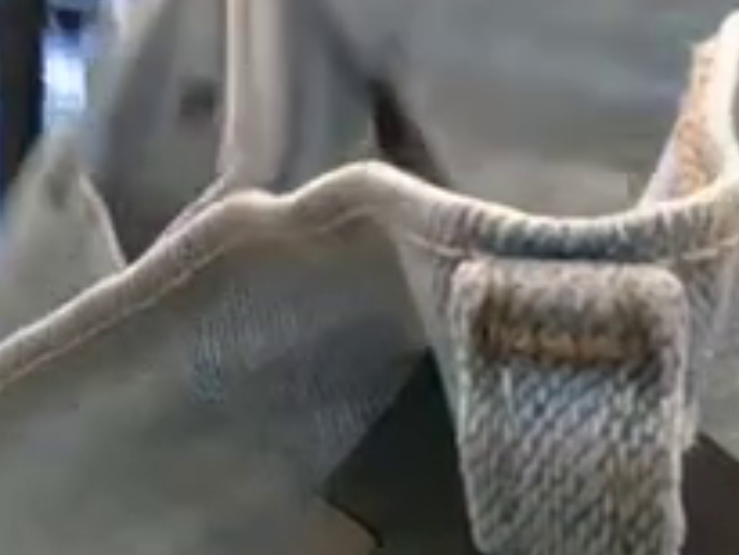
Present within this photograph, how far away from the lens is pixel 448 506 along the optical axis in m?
0.074

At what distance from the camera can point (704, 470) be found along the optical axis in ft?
0.256

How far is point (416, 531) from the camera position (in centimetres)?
7.0

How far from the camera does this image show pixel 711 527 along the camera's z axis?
0.071 metres

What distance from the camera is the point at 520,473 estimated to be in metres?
0.075

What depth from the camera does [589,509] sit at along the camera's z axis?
0.073 meters

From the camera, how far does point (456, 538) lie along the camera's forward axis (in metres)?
0.070
